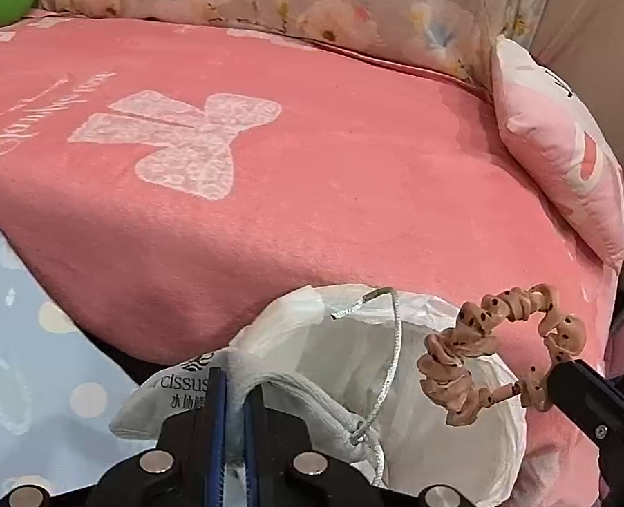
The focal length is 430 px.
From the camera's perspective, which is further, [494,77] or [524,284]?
[494,77]

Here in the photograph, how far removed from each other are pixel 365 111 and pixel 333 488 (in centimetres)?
65.7

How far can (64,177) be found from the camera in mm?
388

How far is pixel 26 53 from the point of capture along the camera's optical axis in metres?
0.62

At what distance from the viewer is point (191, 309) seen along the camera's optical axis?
1.433ft

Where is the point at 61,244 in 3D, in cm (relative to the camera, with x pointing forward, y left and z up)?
(41.6, 27.7, 1.2)

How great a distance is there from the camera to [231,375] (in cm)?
11.4

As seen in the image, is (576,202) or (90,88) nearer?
(90,88)

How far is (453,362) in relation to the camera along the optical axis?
0.553ft

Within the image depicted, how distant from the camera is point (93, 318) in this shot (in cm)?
47.5

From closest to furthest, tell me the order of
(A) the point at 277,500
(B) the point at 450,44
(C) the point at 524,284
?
1. (A) the point at 277,500
2. (C) the point at 524,284
3. (B) the point at 450,44

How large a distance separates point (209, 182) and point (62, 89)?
0.34 meters

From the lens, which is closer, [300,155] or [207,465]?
[207,465]

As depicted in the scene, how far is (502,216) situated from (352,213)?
22.8cm

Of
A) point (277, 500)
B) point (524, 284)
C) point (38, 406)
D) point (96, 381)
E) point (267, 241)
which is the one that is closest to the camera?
point (277, 500)

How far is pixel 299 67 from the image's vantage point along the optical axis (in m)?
0.76

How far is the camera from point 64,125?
17.84 inches

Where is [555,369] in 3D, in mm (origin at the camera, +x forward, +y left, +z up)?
(156, -106, -47)

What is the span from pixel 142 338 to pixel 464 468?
1.278 feet

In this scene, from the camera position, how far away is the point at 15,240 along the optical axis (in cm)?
42.5

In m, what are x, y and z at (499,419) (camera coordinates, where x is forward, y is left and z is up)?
(0.339, -0.175, -0.145)

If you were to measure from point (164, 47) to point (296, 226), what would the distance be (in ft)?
1.84

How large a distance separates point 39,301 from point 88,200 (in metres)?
0.12
